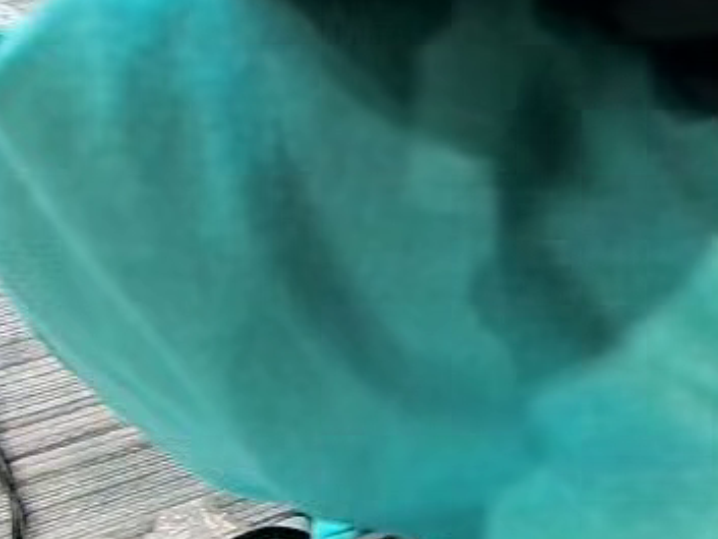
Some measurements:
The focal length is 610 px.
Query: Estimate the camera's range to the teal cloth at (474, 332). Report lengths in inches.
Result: Around 3.0 inches.
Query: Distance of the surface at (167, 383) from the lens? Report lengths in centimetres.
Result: It's roughly 9.4 centimetres from the lens.
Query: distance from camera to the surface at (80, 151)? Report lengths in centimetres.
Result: That's 8.3 centimetres.
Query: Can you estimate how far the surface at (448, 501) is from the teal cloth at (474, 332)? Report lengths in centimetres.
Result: It comes to 2.4 centimetres.
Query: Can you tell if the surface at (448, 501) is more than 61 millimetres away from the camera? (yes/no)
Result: yes
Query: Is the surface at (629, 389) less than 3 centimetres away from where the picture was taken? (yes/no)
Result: no
